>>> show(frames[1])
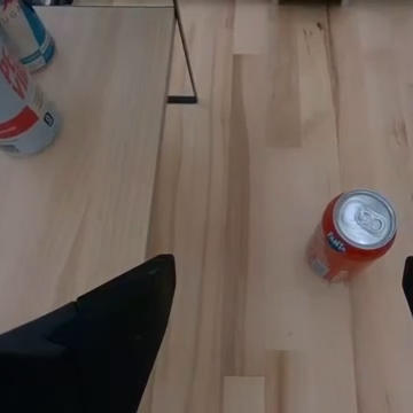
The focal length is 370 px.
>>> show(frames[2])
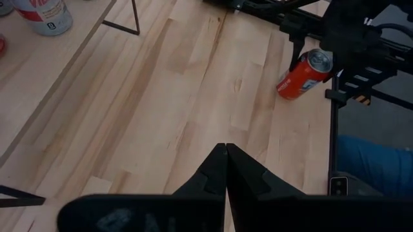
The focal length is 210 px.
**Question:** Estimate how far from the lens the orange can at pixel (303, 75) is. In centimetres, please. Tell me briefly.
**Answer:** It's about 42.1 centimeters away.

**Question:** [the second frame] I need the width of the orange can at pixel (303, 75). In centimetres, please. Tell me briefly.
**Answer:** About 6.0 centimeters across.

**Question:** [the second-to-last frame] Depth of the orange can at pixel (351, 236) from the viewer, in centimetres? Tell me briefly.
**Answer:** That's 31.0 centimeters.

